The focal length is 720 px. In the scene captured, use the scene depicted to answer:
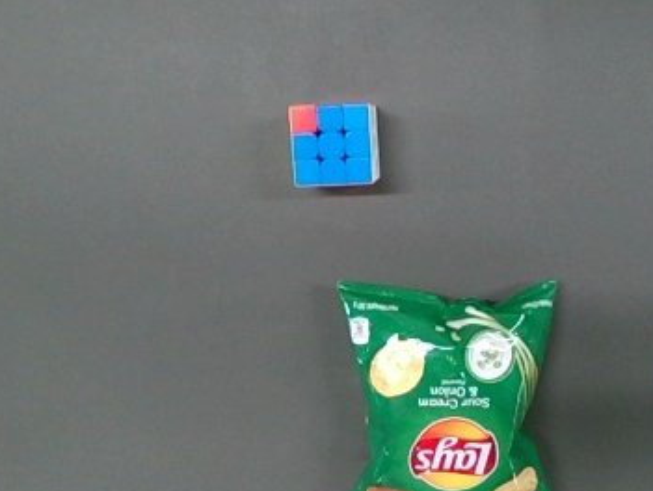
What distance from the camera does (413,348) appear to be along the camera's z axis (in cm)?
52.3

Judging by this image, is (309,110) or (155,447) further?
(155,447)

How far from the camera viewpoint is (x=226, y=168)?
22.45 inches

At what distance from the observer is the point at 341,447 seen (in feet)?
1.945

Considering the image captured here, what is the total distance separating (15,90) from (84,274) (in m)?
0.146

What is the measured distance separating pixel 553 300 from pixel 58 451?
1.397ft

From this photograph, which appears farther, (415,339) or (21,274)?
(21,274)

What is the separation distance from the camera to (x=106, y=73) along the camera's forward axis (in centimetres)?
57.2

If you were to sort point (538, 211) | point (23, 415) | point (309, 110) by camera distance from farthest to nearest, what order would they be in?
1. point (23, 415)
2. point (538, 211)
3. point (309, 110)

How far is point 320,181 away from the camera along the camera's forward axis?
51.3 cm

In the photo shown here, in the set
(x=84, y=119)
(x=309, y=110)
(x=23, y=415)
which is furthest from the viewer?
(x=23, y=415)

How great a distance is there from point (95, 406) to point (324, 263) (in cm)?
22.5

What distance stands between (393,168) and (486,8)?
0.134m

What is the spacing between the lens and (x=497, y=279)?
55.5 centimetres

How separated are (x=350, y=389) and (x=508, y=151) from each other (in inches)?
8.95

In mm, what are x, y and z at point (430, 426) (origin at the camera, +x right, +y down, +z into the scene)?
(77, 135, 525)

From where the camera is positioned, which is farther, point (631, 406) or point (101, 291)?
point (101, 291)

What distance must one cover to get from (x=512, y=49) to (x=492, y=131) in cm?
6.0

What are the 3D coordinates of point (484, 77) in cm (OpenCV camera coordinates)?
(11.8, -12.4, 53.6)

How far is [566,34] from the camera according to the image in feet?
1.721

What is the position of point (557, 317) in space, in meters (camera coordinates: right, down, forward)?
(0.183, 0.056, 0.553)

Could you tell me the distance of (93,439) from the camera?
24.14 inches

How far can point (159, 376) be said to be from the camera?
59.9 centimetres
